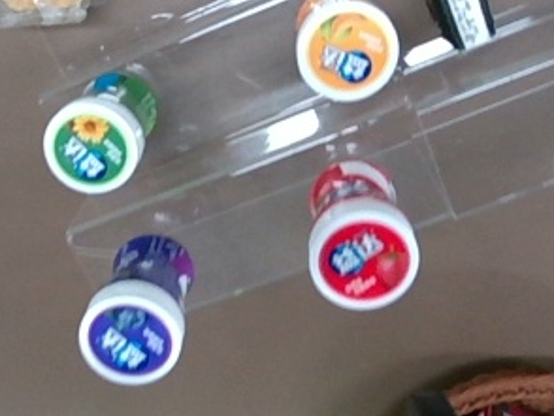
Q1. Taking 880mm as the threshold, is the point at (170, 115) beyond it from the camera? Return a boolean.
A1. False

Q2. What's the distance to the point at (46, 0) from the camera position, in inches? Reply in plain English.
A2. The estimated depth of the point at (46, 0) from the camera is 19.2in.

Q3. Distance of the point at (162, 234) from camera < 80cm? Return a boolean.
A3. True

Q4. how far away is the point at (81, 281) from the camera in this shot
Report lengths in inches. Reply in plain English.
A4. The range from the camera to the point at (81, 281) is 25.0in.

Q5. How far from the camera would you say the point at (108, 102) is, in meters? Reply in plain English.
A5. The depth of the point at (108, 102) is 0.405m.

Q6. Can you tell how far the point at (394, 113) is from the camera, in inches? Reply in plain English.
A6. From the lens, the point at (394, 113) is about 16.7in away.

